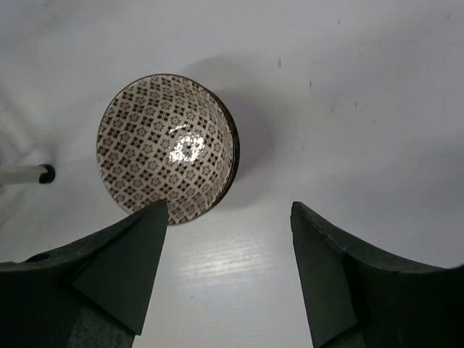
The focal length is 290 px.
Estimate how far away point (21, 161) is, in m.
0.34
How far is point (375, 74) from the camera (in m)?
0.25
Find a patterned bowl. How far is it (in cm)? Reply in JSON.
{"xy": [168, 145], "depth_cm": 27.1}
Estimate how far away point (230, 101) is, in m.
0.28
